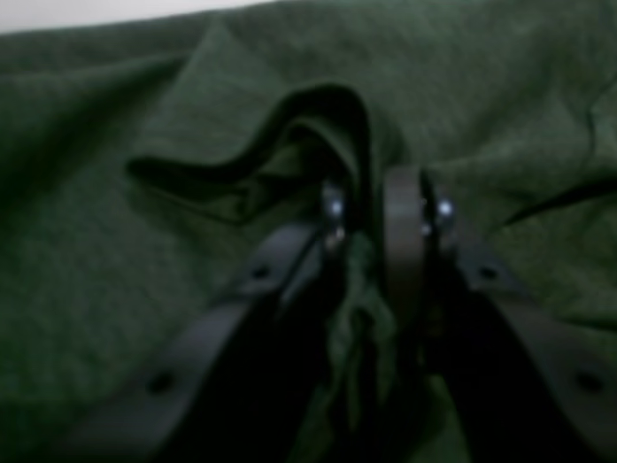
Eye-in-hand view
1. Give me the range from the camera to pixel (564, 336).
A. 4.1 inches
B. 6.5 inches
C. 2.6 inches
C. 2.6 inches
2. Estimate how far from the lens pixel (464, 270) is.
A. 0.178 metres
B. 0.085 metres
B. 0.085 metres
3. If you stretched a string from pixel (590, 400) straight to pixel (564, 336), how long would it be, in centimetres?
1.3 centimetres
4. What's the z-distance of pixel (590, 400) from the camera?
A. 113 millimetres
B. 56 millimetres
B. 56 millimetres
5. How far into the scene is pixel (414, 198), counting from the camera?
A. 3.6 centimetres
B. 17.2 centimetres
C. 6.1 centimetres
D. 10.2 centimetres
D. 10.2 centimetres
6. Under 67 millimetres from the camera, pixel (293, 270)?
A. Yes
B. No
B. No
